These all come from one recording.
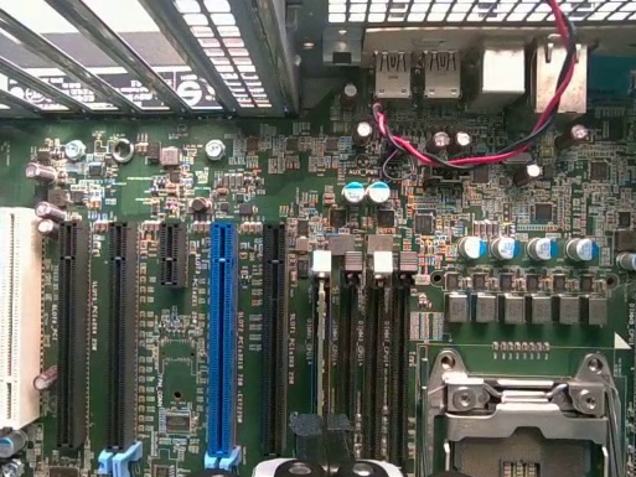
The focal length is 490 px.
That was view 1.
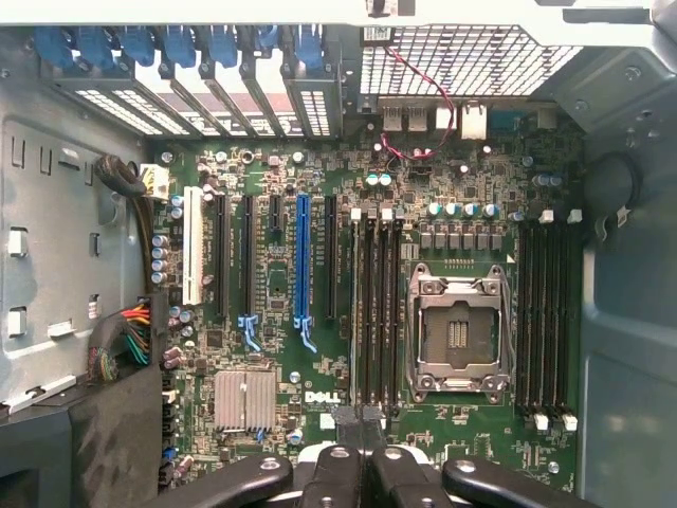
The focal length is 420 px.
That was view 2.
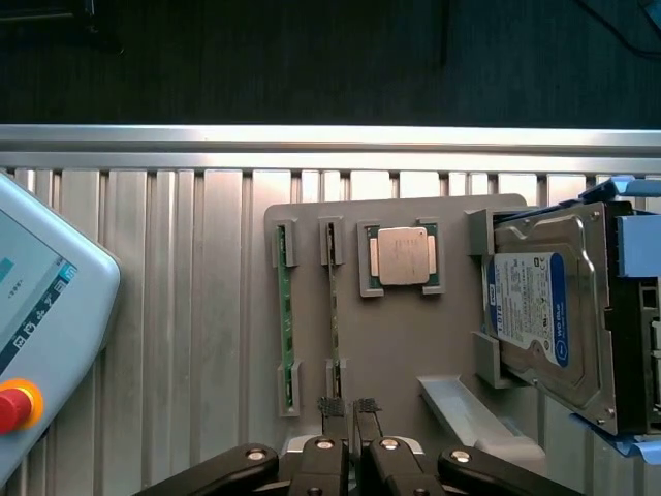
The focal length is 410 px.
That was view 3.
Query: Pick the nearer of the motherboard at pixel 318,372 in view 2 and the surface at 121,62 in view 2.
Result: The surface at 121,62 in view 2
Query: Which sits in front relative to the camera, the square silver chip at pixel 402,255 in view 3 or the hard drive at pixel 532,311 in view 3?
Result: The hard drive
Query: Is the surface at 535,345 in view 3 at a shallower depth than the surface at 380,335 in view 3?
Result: Yes
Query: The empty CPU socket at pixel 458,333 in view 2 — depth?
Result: Approximately 12.2 inches
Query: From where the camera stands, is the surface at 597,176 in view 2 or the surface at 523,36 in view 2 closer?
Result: The surface at 523,36 in view 2
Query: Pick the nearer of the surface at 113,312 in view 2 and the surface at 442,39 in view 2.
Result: The surface at 442,39 in view 2
